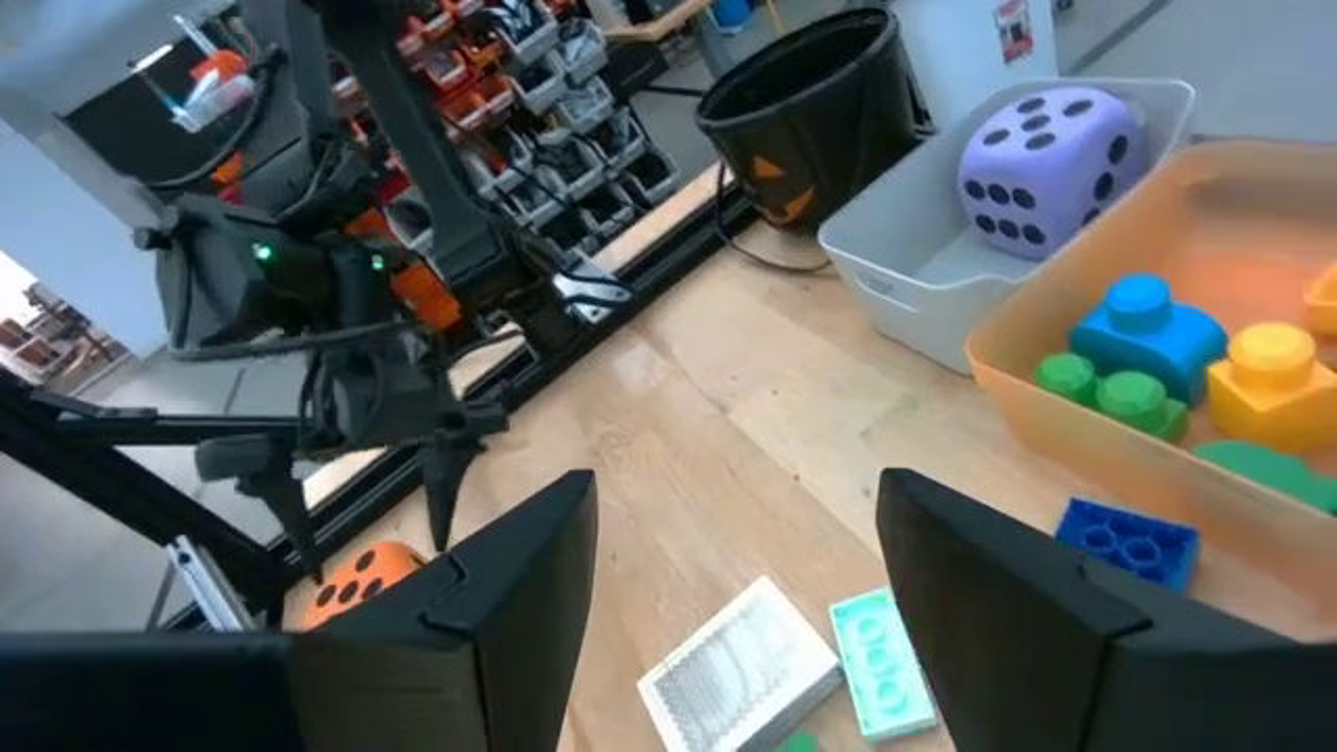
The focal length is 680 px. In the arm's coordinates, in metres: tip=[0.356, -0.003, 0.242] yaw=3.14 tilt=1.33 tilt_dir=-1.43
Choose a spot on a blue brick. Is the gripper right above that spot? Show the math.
Blue brick: at (1150, 335)
Where the gripper would land: below the image
Offset right in the image ≈ 0.137 m
Offset up in the image ≈ 0.194 m
Image right, in the arm's axes = (cos(yaw), sin(yaw)) = (cos(3.14), sin(3.14)) = (-1.000, 0.002)
Image up, in the arm's axes = (-sin(yaw), cos(yaw)) = (-0.002, -1.000)
Move = offset right × image right + offset up × image up = 0.137 × (-1.000, 0.002) + 0.194 × (-0.002, -1.000) = (-0.137, -0.194) m
New position = tip + move = (0.356, -0.003) + (-0.137, -0.194) = (0.219, -0.197) m
Distance to move = √((-0.137)² + (-0.194)²) = 0.237 m
Lined up (within 0.02 m)? 0.237 ≥ 0.02, so no
